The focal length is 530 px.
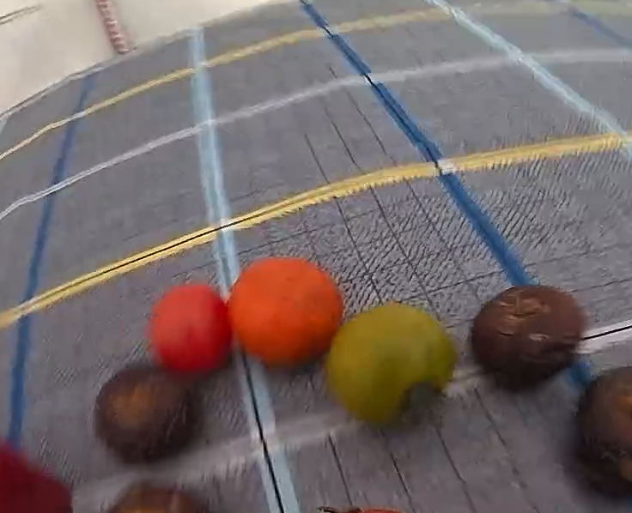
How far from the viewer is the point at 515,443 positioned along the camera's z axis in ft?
0.459

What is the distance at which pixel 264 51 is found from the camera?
0.386 meters

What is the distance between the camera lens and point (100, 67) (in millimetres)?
466

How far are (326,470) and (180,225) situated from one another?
0.143 metres

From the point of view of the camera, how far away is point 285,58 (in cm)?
36.5

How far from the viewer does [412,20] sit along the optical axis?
15.31 inches

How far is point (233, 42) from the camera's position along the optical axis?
1.365 ft

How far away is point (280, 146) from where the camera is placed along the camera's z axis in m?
0.276

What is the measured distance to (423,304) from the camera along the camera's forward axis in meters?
0.183

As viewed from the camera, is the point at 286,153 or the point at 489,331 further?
the point at 286,153

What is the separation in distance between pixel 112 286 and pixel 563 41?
338mm

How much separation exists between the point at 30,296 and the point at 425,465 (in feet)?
0.671

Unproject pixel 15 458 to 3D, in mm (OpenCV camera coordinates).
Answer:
(-96, 55, 137)

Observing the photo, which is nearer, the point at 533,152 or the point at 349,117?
the point at 533,152

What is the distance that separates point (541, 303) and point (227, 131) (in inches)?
8.28

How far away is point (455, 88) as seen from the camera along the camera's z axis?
29.4 centimetres

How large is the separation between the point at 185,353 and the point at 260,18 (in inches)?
15.12

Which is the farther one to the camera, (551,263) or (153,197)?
(153,197)

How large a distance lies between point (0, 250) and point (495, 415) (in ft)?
0.921

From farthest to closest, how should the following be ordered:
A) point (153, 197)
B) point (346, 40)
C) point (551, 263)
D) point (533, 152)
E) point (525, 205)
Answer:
point (346, 40)
point (153, 197)
point (533, 152)
point (525, 205)
point (551, 263)

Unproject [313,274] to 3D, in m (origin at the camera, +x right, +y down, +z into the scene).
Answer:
(-0.001, 0.006, 0.170)

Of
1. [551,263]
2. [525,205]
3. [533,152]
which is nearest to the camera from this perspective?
[551,263]

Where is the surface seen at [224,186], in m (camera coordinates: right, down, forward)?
(-0.045, -0.036, 0.259)
